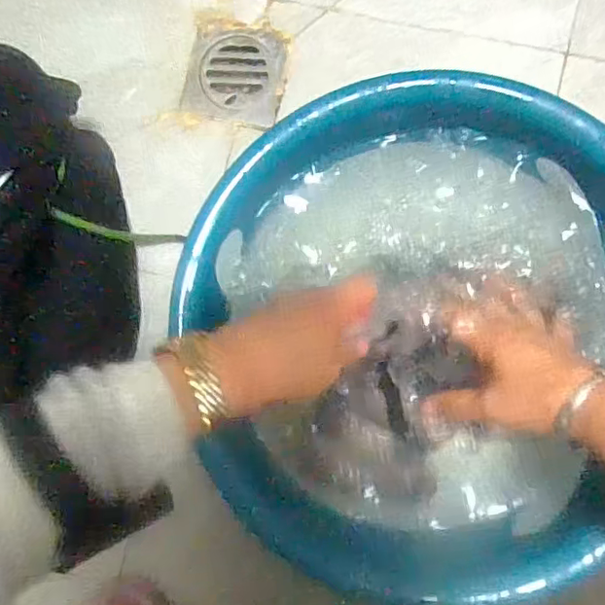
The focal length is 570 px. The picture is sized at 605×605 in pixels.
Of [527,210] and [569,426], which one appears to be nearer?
[569,426]

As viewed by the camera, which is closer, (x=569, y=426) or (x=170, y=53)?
(x=569, y=426)

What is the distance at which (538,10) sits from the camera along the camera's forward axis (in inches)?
21.74

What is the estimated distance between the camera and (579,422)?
1.146 feet

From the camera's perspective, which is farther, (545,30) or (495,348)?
(545,30)

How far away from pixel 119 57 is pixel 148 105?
5.4 centimetres

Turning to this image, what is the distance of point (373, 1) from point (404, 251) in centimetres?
28.4

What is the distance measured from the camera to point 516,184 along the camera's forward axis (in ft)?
1.478

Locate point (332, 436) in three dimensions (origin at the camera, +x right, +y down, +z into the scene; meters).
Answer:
(0.024, 0.110, 0.471)

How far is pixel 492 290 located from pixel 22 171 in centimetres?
37.3

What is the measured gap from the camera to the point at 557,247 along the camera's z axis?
0.449 meters

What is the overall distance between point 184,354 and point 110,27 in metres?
0.426

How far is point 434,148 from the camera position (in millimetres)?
458

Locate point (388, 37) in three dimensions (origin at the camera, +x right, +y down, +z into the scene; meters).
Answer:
(0.085, -0.261, 0.563)

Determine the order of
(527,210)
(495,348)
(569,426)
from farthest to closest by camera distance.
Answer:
(527,210)
(495,348)
(569,426)

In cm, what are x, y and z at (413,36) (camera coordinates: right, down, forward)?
(11.0, -26.3, 56.3)

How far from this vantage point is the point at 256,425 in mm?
459

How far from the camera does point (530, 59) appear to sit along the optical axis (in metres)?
0.549

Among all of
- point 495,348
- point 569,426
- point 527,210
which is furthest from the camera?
point 527,210

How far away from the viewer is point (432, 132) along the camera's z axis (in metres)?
0.455

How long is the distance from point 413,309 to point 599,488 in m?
0.182

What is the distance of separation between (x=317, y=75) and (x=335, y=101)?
0.148m

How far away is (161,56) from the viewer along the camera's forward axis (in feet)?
1.869
